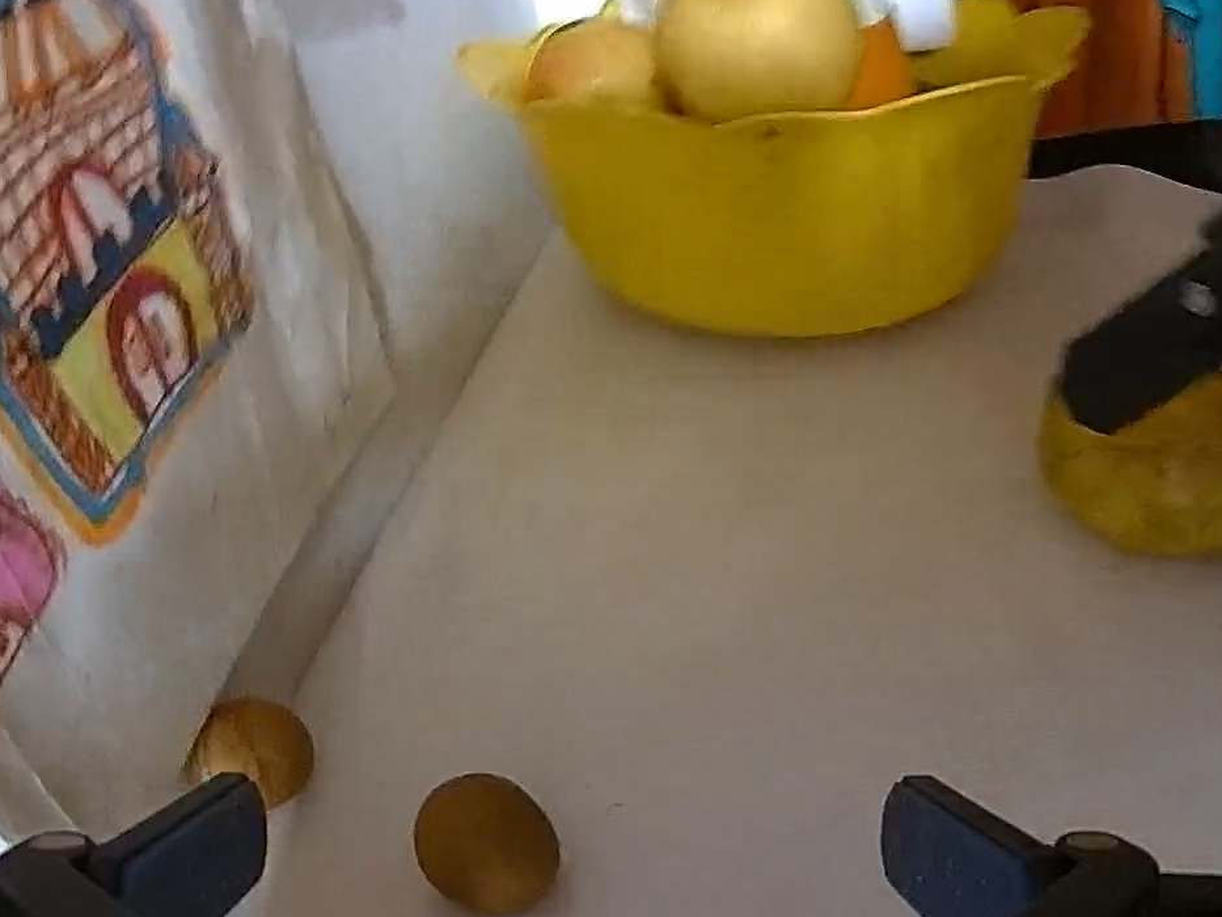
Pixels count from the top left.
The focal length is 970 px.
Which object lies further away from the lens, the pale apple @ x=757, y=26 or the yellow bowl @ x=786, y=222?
the yellow bowl
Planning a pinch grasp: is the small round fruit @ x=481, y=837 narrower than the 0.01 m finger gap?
no
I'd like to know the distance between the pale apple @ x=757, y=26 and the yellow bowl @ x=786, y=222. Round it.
roughly 0.06 m
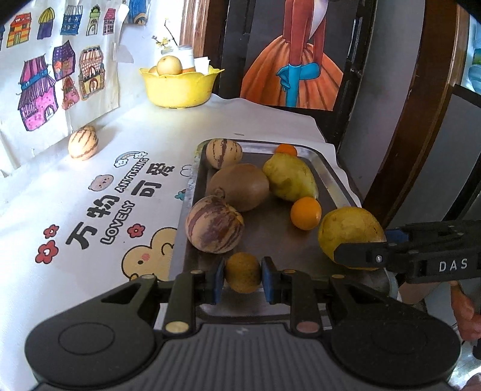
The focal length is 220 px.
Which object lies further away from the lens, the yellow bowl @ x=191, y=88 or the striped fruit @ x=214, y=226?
the yellow bowl
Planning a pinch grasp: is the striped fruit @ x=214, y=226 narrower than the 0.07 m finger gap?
yes
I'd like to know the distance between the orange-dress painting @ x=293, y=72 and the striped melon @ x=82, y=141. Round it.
roughly 0.91 m
